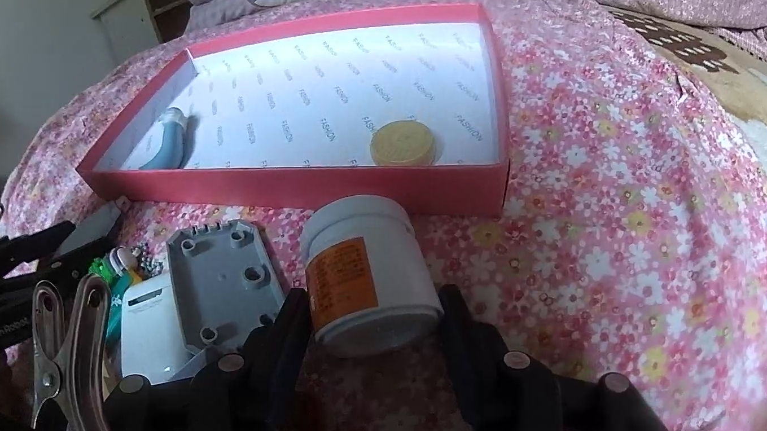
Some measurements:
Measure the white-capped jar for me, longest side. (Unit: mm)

54

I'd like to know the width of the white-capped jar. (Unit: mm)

38

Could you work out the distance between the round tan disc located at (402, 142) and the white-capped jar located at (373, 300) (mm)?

92

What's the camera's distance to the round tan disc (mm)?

165

